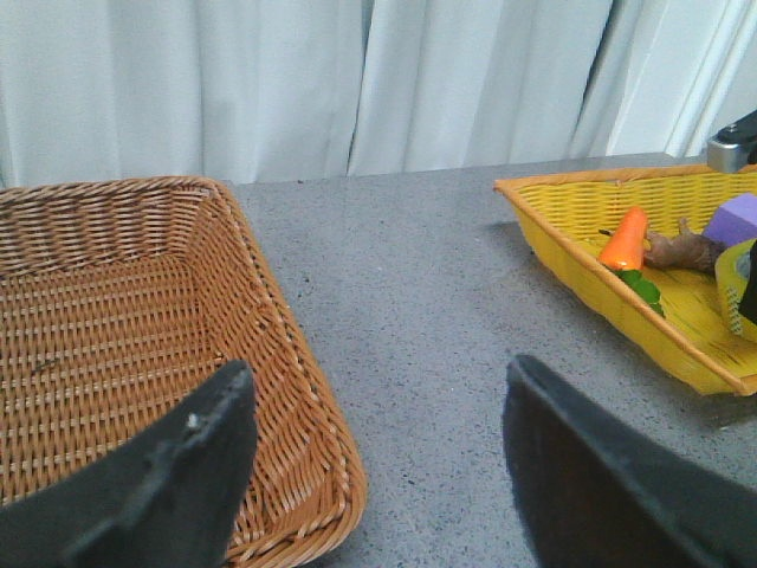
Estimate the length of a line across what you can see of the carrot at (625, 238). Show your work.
True size ≈ 3.2 cm
Endpoints: (615, 231), (643, 250)
Apparent size = √((643 - 615)² + (250 - 231)²) = 34 px
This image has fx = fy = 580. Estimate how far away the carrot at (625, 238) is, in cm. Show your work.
Depth = focal length × true size / apparent size = 580 × 3.2 / 34 = 54.6 cm
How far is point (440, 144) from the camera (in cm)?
73.1
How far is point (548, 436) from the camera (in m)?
0.09
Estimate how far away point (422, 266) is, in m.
0.55
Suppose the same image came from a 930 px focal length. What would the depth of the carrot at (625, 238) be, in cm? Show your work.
Depth = focal length × true size / apparent size = 930 × 3.2 / 34 = 87.5 cm
